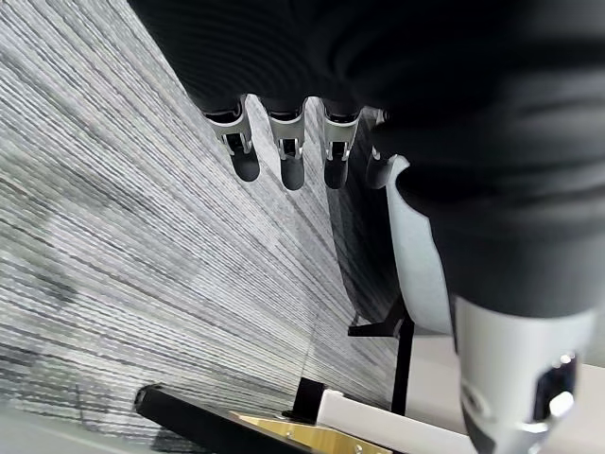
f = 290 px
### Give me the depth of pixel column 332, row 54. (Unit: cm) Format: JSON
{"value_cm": 6.0}

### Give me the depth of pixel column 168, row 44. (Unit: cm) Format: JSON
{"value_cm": 7.4}

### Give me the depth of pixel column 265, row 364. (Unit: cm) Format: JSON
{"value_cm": 63.5}

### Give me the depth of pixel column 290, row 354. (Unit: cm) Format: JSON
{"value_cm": 71.7}

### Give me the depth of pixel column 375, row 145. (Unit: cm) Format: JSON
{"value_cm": 7.2}

